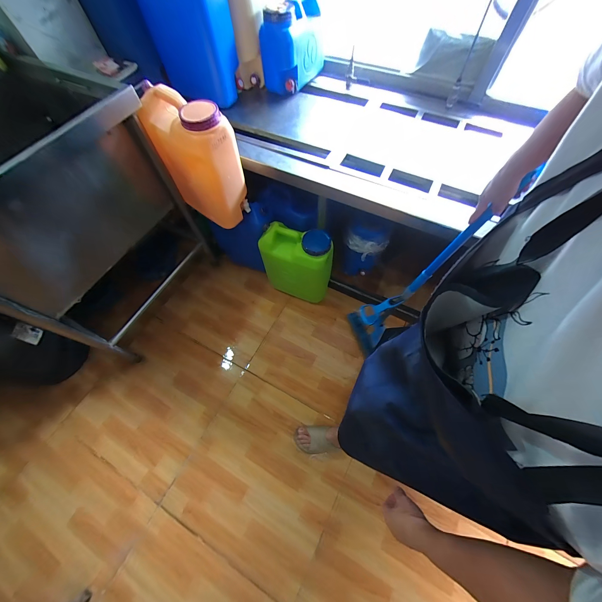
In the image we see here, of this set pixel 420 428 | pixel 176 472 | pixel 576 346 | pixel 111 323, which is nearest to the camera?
pixel 576 346

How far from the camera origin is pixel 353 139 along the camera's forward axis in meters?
1.173

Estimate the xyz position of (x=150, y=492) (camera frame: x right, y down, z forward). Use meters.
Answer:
(-0.636, 0.810, 1.069)

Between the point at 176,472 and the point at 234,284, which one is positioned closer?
the point at 176,472

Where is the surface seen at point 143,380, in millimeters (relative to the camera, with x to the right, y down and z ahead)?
(-808, 409, 1294)

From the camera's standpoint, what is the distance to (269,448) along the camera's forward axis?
3.607 ft

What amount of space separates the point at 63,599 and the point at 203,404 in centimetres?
78.0

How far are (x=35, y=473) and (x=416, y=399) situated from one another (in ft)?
5.482

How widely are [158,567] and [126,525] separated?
20.0 centimetres

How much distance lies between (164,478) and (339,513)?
750 mm

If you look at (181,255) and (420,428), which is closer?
(420,428)

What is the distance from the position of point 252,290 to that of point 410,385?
1162 mm

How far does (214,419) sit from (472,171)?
160.6 cm

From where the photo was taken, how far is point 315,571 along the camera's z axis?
923 mm

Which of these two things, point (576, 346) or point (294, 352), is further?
point (294, 352)

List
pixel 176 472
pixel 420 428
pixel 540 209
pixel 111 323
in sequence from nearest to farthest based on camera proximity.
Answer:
pixel 540 209
pixel 420 428
pixel 176 472
pixel 111 323

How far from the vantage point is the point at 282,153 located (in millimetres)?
983

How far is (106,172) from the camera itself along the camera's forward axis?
33.06 inches

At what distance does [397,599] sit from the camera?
88.3 cm

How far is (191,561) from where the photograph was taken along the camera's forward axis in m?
0.965

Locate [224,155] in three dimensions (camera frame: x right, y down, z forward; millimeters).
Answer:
(-251, -479, 830)

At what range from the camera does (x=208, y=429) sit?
1153mm

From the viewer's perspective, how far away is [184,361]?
126.5 centimetres
